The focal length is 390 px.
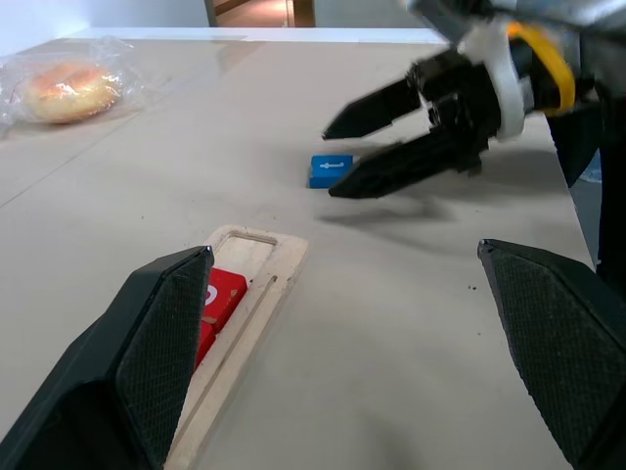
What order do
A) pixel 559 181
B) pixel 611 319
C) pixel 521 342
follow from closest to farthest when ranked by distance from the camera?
pixel 611 319 → pixel 521 342 → pixel 559 181

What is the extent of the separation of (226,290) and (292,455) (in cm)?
8.3

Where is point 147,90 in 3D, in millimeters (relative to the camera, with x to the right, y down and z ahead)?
(-200, -174, 455)

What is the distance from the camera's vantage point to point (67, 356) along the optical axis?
6.0 cm

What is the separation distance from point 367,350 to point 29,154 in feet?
1.161

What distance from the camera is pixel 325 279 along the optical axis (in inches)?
8.18

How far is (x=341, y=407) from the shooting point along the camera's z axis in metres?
0.153

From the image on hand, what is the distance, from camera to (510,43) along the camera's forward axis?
20.8 cm

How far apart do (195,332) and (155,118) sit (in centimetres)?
35.8

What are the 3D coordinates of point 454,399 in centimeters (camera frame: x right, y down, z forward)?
(5.6, 6.5, 15.1)

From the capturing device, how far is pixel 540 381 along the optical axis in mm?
76

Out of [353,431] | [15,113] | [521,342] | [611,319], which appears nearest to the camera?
[611,319]

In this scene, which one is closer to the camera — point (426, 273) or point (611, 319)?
point (611, 319)

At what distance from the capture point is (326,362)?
0.554 feet

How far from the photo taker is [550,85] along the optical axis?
0.209m

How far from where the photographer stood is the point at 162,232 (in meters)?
0.245

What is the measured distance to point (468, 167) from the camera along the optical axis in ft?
0.730

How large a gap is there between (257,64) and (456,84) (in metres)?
0.361

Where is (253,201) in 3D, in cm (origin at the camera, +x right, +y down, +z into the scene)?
(-4.2, -2.4, 26.6)

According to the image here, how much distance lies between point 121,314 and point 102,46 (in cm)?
53.0

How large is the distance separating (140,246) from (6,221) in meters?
0.114

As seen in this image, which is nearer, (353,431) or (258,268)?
(353,431)

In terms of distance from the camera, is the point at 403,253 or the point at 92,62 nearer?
the point at 403,253
